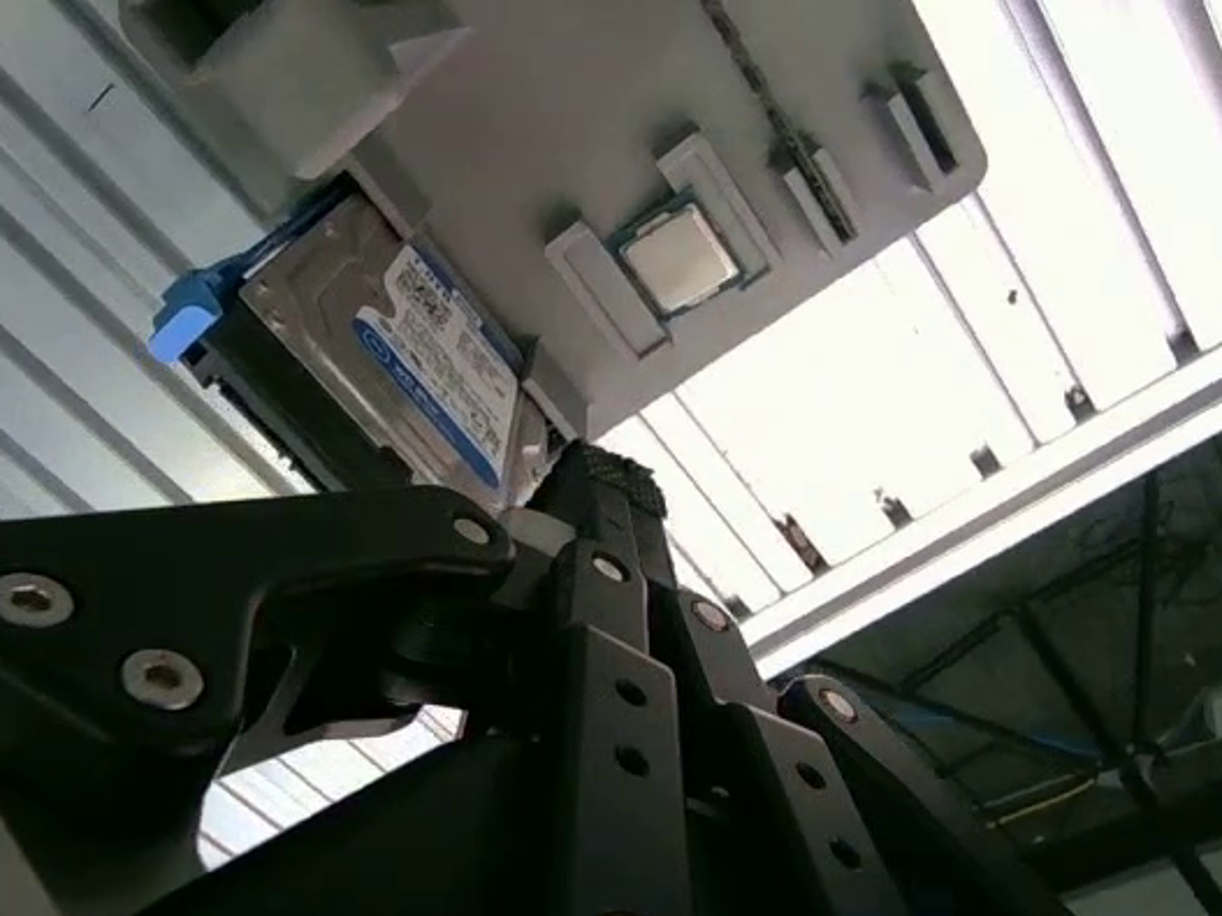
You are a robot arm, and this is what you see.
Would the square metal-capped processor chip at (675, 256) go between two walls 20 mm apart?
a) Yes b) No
b
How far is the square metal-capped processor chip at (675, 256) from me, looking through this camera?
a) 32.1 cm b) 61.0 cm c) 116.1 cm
a
